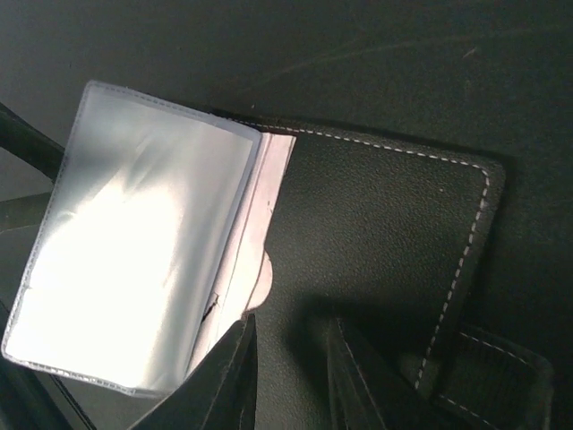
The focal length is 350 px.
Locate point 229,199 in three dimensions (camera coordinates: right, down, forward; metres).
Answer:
(-0.018, -0.006, 0.116)

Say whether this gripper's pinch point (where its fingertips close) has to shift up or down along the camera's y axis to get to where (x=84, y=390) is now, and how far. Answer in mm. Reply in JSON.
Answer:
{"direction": "down", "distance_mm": 45}

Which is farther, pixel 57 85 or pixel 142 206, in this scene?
pixel 57 85

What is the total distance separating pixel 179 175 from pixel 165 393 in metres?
0.074

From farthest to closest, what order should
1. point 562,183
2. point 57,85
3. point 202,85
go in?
point 57,85
point 202,85
point 562,183

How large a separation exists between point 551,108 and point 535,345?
0.058 meters

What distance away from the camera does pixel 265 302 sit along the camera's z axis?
0.371 ft

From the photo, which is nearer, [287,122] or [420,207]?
[420,207]

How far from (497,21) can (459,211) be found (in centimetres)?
5.4

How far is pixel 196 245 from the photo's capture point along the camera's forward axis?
4.55 inches

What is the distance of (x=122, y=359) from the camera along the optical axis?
11.5cm

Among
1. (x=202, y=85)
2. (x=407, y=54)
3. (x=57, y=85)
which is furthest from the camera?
(x=57, y=85)

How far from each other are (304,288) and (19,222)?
10.1cm

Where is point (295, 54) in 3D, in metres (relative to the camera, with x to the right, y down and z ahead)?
(0.004, -0.058, 0.125)

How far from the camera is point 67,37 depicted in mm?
204

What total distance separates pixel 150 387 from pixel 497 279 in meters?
0.111

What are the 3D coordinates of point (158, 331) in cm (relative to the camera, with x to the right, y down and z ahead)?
(-4.1, 3.8, 11.5)

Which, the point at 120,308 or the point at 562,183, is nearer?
the point at 562,183

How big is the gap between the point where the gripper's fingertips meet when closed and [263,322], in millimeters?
20

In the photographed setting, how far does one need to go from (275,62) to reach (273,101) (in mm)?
16

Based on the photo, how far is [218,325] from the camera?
0.118 meters

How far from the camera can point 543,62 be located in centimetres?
8.8

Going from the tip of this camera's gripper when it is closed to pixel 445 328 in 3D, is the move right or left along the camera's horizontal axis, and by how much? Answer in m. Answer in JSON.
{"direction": "right", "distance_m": 0.039}

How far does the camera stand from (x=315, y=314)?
0.106 m

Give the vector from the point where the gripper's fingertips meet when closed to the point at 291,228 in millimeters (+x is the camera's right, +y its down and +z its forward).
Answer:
(0, -29, 17)

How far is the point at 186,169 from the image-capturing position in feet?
0.370

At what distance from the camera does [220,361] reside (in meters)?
0.069
